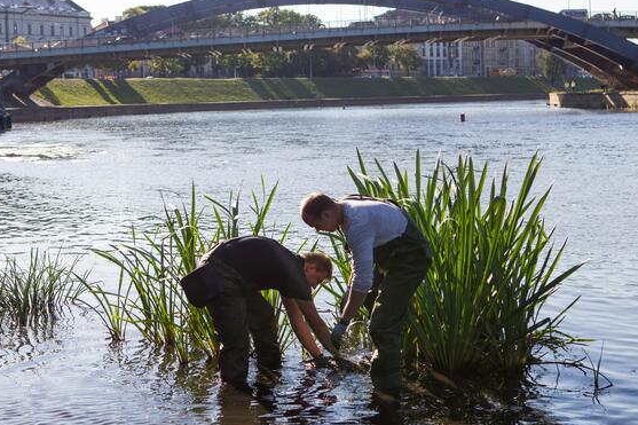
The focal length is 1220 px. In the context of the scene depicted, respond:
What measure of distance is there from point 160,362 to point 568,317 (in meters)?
4.31

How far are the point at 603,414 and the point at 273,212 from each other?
15.7 meters

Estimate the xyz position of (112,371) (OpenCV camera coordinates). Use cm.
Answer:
(-167, 129, 989)

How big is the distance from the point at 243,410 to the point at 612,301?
579cm

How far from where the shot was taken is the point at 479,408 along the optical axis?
8.44 meters

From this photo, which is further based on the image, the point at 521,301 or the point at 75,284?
the point at 75,284

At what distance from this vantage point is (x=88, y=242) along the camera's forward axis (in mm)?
18980

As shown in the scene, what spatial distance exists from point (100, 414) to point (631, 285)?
7575 mm

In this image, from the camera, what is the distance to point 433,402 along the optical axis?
8.54 meters

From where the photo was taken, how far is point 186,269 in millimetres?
9628

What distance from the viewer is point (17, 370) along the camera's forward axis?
32.7 feet

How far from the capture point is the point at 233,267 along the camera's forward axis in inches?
327

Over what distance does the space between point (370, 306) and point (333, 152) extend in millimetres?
36303

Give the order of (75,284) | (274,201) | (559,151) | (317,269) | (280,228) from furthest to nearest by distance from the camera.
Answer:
(559,151), (274,201), (280,228), (75,284), (317,269)

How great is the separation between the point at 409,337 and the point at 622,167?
87.8 feet

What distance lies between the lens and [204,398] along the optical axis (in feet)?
29.1

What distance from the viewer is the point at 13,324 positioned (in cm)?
1161

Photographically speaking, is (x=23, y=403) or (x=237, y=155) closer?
(x=23, y=403)

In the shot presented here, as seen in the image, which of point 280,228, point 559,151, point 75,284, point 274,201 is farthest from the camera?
point 559,151

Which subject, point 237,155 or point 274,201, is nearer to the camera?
point 274,201

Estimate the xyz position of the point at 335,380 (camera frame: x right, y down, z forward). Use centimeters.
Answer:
(12, 128, 929)

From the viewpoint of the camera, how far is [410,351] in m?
9.18

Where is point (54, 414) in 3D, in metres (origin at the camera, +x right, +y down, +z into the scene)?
(-1.86, 1.41, 8.59)
